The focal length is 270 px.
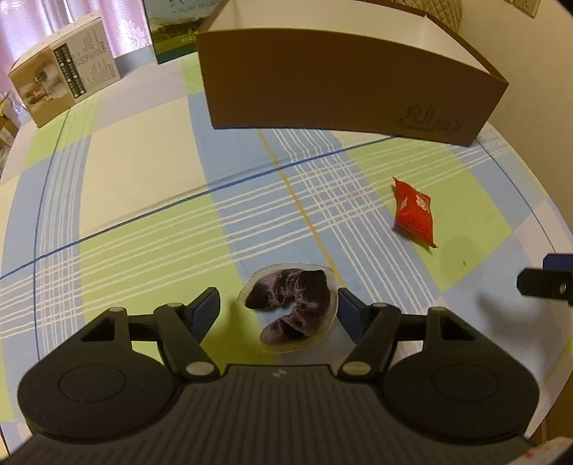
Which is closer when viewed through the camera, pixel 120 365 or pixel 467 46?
pixel 120 365

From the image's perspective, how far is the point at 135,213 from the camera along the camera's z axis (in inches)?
9.06

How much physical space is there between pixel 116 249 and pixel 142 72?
1.122 feet

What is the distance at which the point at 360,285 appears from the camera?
203mm

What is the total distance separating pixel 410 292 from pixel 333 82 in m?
0.20

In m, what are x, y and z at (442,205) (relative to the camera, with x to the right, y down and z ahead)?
(0.170, -0.024, 0.242)

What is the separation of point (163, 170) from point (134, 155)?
5.2 cm

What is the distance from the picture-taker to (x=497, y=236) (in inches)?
8.83

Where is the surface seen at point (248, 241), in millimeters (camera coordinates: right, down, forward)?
(-26, 10, 220)

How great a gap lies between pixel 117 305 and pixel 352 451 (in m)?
0.21

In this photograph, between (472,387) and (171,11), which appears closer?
(472,387)

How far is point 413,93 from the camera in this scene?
0.752ft

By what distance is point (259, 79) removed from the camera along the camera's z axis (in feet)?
0.74

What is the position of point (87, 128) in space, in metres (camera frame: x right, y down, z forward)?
(-0.279, -0.146, 0.294)

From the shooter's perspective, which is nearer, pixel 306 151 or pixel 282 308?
pixel 282 308

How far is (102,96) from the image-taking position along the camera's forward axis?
33.5cm

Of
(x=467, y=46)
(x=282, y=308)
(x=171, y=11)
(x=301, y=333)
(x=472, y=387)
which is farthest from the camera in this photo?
(x=171, y=11)

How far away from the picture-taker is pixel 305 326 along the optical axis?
0.474 ft

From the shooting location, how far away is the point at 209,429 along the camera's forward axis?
0.04m

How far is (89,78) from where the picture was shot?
1.026 ft

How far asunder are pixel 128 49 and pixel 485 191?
1.52 metres

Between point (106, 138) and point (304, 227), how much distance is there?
27.8 centimetres

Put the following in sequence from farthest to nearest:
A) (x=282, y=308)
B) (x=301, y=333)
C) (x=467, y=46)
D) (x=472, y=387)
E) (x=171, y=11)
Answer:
(x=171, y=11) > (x=467, y=46) > (x=282, y=308) > (x=301, y=333) > (x=472, y=387)
